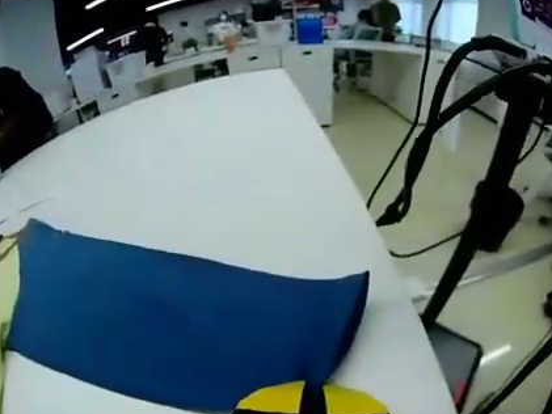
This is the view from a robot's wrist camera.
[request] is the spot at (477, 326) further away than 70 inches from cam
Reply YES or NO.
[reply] NO
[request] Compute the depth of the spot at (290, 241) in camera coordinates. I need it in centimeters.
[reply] Approximately 19.5 centimeters
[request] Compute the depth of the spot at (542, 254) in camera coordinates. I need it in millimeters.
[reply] Approximately 918 millimeters
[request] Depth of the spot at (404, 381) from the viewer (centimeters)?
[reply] Approximately 10.3 centimeters
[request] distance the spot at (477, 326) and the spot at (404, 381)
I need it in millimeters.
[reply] Approximately 981 millimeters
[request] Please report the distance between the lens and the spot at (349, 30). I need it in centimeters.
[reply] Approximately 255.6 centimeters
